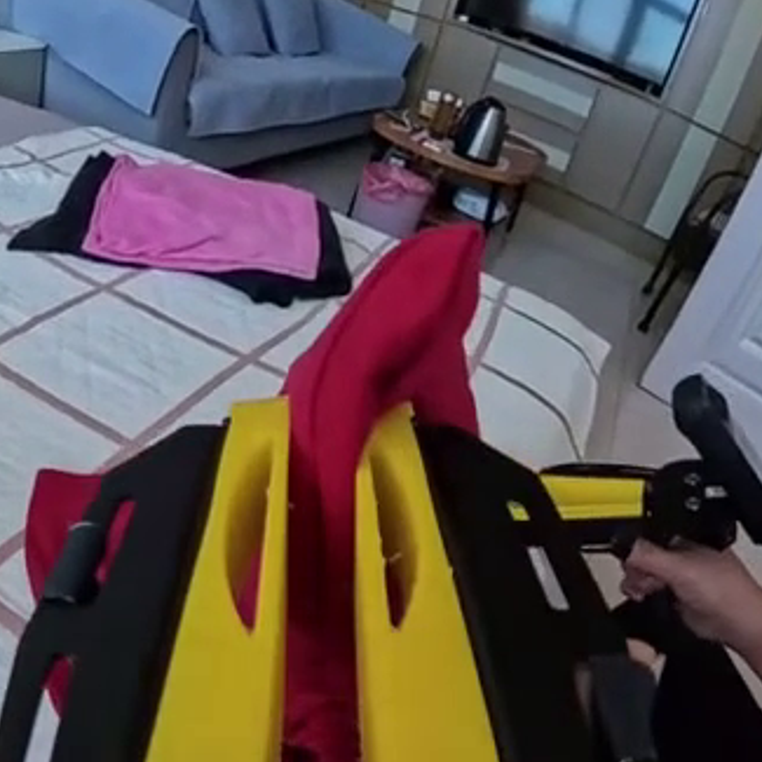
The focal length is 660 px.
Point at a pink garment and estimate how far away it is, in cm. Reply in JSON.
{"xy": [151, 214], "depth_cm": 82.6}
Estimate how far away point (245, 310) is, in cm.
74.9
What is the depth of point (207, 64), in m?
2.28
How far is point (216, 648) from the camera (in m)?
0.08
